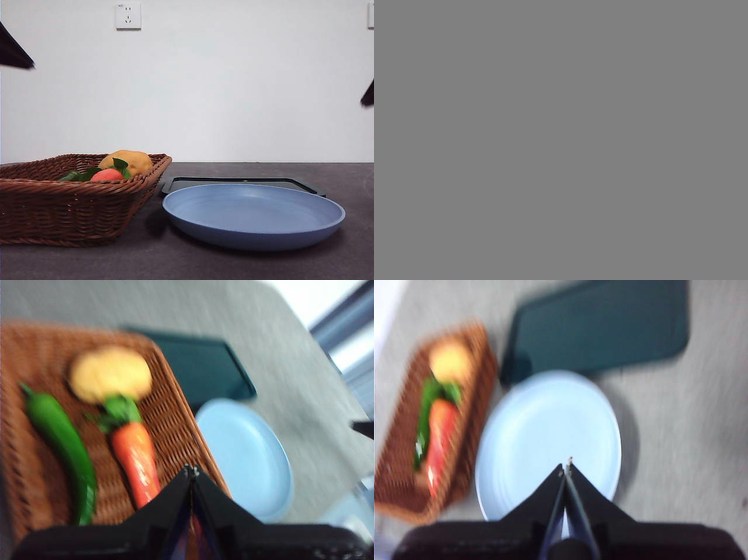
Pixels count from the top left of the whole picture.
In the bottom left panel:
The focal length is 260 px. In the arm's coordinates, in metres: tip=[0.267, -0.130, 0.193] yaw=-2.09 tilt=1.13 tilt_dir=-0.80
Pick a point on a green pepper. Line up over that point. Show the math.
Green pepper: at (59, 437)
Spot straight below the gripper: (93, 555)
Offset right in the image ≈ -0.065 m
Offset up in the image ≈ 0.083 m
Image right, in the arm's axes = (cos(yaw), sin(yaw)) = (cos(-2.09), sin(-2.09)) = (-0.496, -0.868)
Image up, in the arm's axes = (-sin(yaw), cos(yaw)) = (0.868, -0.496)
Move = offset right × image right + offset up × image up = -0.065 × (-0.496, -0.868) + 0.083 × (0.868, -0.496) = (0.104, 0.015) m
Goal = tip + move = (0.267, -0.130) + (0.104, 0.015) = (0.371, -0.115) m
Length of the move = √(0.104² + 0.015²) = 0.105 m
Lined up before the move (within 0.02 m)? 0.105 ≥ 0.02, so no
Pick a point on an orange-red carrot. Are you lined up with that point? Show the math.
Orange-red carrot: at (137, 461)
Spot straight below the gripper: (93, 555)
Offset right in the image ≈ 0.013 m
Offset up in the image ≈ 0.080 m
Image right, in the arm's axes = (cos(yaw), sin(yaw)) = (cos(-2.09), sin(-2.09)) = (-0.496, -0.868)
Image up, in the arm's axes = (-sin(yaw), cos(yaw)) = (0.868, -0.496)
Move = offset right × image right + offset up × image up = 0.013 × (-0.496, -0.868) + 0.080 × (0.868, -0.496) = (0.063, -0.051) m
Goal = tip + move = (0.267, -0.130) + (0.063, -0.051) = (0.330, -0.181) m
Length of the move = √(0.063² + (-0.051)²) = 0.081 m
Lined up (within 0.02 m)? 0.081 ≥ 0.02, so no
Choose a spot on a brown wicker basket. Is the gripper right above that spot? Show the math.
Brown wicker basket: at (176, 426)
Spot straight below the gripper: (93, 555)
Offset right in the image ≈ 0.055 m
Offset up in the image ≈ 0.142 m
Image right, in the arm's axes = (cos(yaw), sin(yaw)) = (cos(-2.09), sin(-2.09)) = (-0.496, -0.868)
Image up, in the arm's axes = (-sin(yaw), cos(yaw)) = (0.868, -0.496)
Move = offset right × image right + offset up × image up = 0.055 × (-0.496, -0.868) + 0.142 × (0.868, -0.496) = (0.096, -0.118) m
Goal = tip + move = (0.267, -0.130) + (0.096, -0.118) = (0.363, -0.248) m
Length of the move = √(0.096² + (-0.118)²) = 0.152 m
Lined up (within 0.02 m)? 0.152 ≥ 0.02, so no
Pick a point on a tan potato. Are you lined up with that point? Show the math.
Tan potato: at (111, 373)
Spot straight below the gripper: (93, 555)
Offset right in the image ≈ -0.040 m (measured parallel to the ground, though from here the point appears right of the landing spot)
Offset up in the image ≈ 0.160 m
Image right, in the arm's axes = (cos(yaw), sin(yaw)) = (cos(-2.09), sin(-2.09)) = (-0.496, -0.868)
Image up, in the arm's axes = (-sin(yaw), cos(yaw)) = (0.868, -0.496)
Move = offset right × image right + offset up × image up = -0.040 × (-0.496, -0.868) + 0.160 × (0.868, -0.496) = (0.159, -0.045) m
Goal = tip + move = (0.267, -0.130) + (0.159, -0.045) = (0.426, -0.175) m
Length of the move = √(0.159² + (-0.045)²) = 0.165 m
Lined up (within 0.02 m)? 0.165 ≥ 0.02, so no
